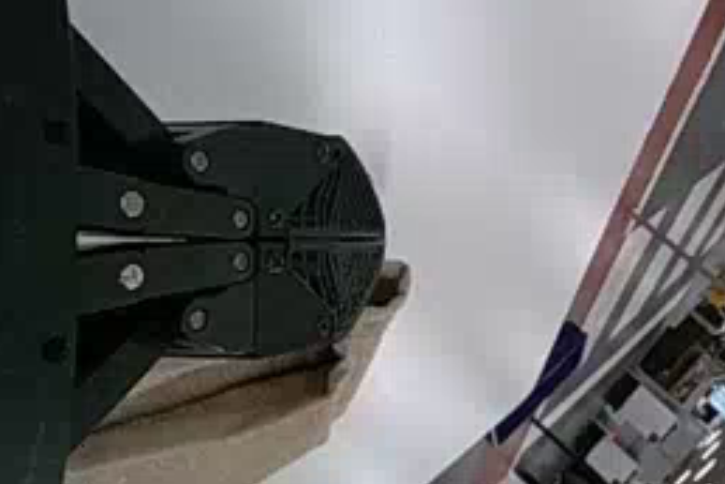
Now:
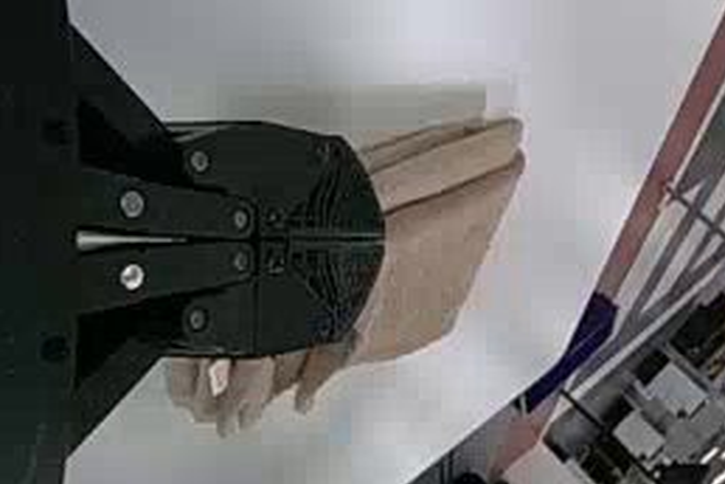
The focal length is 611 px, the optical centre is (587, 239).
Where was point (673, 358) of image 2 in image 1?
[642, 382]
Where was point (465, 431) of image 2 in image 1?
[437, 469]
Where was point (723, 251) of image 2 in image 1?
[688, 275]
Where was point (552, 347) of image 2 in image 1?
[524, 375]
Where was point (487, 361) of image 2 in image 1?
[459, 399]
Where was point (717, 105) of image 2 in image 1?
[679, 132]
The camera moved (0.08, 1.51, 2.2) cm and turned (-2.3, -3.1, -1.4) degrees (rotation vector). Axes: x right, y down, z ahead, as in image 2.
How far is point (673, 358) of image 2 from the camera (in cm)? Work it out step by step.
In image 1: (642, 382)
Lens distortion: small
Without the rotation = (642, 382) rotated by (2.3, 3.1, 1.4) degrees = (672, 359)
Shift in x = 672 - 673 = -1 px, too small to triangulate
Estimated depth ≈ 870.9 cm
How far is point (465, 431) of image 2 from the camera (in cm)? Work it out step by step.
In image 1: (437, 469)
Lens distortion: small
Without the rotation = (437, 469) rotated by (2.3, 3.1, 1.4) degrees = (468, 436)
Shift in y = 436 - 431 = 5 px, too small to triangulate
Estimated depth ≈ 88.4 cm
